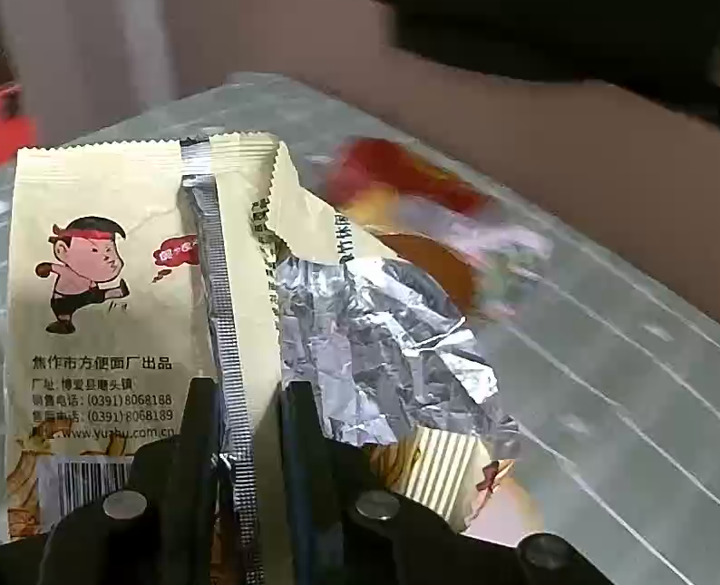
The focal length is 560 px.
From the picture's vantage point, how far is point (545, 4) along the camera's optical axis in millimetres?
308

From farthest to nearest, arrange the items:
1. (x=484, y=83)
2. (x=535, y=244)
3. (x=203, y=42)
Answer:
(x=203, y=42), (x=484, y=83), (x=535, y=244)

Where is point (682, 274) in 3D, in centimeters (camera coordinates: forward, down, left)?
(33.4, -0.8, -22.1)

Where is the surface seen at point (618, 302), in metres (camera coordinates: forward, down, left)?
(0.331, 0.009, -0.167)

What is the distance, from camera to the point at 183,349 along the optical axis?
124 millimetres

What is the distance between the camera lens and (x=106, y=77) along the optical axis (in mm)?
764

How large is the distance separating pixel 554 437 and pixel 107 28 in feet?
2.643

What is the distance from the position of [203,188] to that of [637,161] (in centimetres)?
29.9

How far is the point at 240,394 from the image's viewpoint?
0.389 ft

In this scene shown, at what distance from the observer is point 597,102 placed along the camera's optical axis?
1.084ft

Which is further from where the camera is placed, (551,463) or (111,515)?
(551,463)

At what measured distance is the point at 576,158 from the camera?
364mm

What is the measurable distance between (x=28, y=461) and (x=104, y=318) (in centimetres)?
3.9

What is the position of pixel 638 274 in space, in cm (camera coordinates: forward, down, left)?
(35.1, -0.9, -19.4)

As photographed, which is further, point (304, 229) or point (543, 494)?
point (543, 494)

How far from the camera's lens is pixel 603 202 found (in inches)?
14.26

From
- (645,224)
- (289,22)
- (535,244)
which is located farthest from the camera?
(289,22)

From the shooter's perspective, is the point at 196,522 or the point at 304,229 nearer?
the point at 196,522

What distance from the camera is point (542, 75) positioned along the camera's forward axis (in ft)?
1.139

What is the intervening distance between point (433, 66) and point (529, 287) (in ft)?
0.662

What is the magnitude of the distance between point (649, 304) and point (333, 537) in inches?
12.63

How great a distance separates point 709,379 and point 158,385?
0.310 metres

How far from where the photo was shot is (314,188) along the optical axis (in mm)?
406
